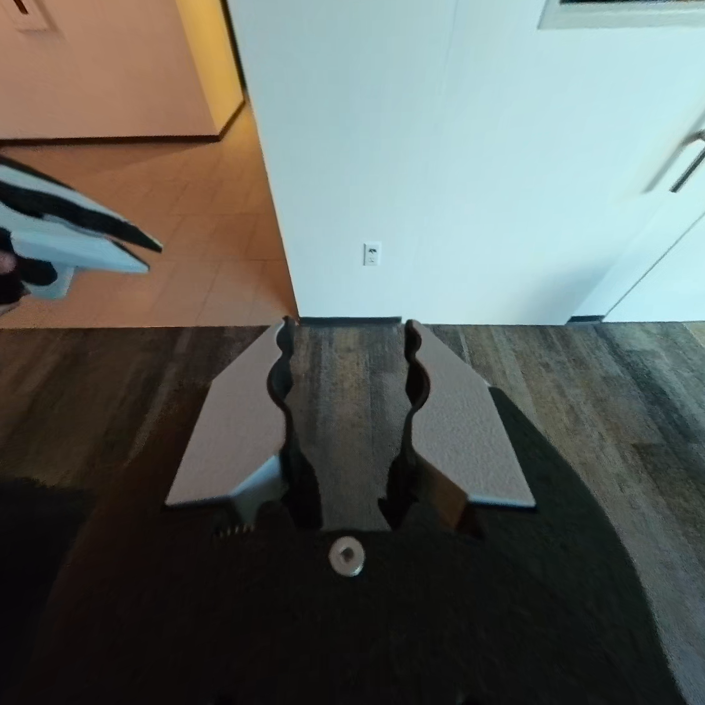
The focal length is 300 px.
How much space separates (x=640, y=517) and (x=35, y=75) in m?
5.598

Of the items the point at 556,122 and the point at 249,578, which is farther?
the point at 556,122

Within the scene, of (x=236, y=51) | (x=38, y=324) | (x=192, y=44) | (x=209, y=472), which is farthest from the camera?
(x=236, y=51)

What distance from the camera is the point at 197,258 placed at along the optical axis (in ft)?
6.826

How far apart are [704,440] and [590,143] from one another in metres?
1.330

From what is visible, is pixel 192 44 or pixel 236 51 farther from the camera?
pixel 236 51

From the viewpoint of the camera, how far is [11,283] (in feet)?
0.630

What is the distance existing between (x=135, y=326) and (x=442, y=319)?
177.1 centimetres

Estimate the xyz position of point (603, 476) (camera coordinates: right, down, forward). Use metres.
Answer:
(1.019, 0.504, 1.199)

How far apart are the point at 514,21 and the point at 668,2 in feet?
1.185

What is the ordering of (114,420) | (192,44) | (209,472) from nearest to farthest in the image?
(209,472)
(114,420)
(192,44)

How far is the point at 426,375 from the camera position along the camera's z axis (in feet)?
0.319

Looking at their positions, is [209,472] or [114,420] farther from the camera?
[114,420]

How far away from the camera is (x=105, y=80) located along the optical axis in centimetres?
290.0

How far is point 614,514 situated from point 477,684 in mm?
1562

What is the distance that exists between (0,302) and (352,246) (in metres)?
1.206

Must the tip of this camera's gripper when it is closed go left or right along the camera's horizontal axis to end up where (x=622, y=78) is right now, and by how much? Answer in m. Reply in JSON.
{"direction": "right", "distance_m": 0.768}

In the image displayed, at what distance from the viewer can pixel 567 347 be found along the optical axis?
1.588 metres

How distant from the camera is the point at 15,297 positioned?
0.655 ft

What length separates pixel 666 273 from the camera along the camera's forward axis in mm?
1402

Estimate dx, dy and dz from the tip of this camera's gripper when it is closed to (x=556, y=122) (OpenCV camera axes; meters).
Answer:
(0.638, -0.705, 0.772)

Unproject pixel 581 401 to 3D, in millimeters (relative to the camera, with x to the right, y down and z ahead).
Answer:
(1083, 232, 1399)

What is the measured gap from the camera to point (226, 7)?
3.532 m

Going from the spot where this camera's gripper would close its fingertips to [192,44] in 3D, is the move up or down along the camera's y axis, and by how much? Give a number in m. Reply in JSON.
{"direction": "up", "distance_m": 2.859}

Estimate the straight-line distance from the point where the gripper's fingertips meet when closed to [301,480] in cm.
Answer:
120.5

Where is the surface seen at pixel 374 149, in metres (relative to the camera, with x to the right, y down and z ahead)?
(0.074, -0.684, 0.998)

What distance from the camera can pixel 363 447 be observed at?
1291 millimetres
